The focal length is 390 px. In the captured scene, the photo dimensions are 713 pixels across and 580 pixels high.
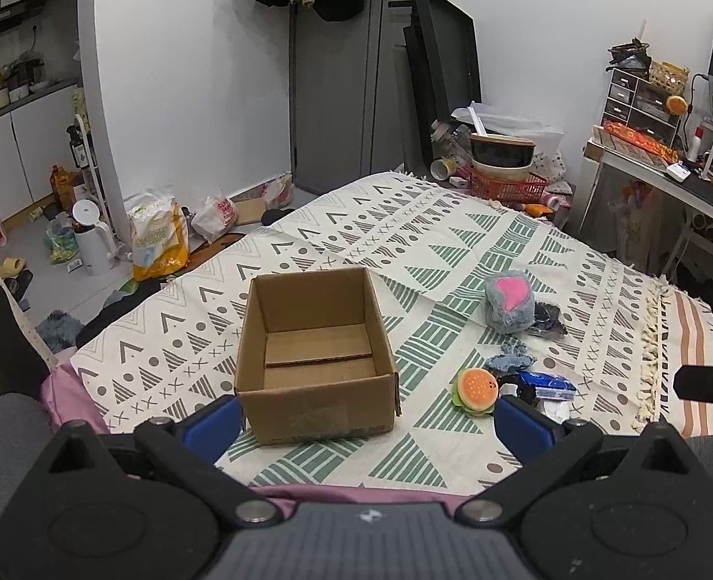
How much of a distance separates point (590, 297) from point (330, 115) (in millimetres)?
1406

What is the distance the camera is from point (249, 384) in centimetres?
38.9

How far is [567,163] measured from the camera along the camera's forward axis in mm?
1074

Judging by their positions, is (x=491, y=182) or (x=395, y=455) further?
(x=491, y=182)

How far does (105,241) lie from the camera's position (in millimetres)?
1291

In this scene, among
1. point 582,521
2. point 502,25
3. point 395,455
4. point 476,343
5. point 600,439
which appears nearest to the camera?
point 582,521

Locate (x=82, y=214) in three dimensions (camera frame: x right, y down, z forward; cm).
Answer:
(-105.7, -30.2, 119.8)

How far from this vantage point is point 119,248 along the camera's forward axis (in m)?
1.37

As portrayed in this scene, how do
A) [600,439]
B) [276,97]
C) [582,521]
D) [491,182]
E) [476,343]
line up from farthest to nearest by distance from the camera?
[276,97], [491,182], [476,343], [600,439], [582,521]

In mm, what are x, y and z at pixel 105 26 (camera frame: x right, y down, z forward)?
(-855, -899, 862)

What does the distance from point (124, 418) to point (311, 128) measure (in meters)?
1.62

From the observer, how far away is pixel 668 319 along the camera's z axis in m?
0.55

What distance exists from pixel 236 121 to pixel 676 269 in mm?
1778

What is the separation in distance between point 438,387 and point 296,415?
18.8 centimetres

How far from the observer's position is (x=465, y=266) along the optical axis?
0.66 metres

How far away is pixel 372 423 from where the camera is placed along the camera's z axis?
1.236 feet

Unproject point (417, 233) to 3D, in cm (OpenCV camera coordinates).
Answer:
(11.9, -11.0, 73.8)

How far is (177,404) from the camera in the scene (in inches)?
17.31

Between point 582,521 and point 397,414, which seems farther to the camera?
point 397,414

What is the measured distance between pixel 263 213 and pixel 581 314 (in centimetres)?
142.7

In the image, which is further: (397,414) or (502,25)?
(502,25)

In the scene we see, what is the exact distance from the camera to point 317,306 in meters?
0.52

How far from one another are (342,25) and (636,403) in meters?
1.61
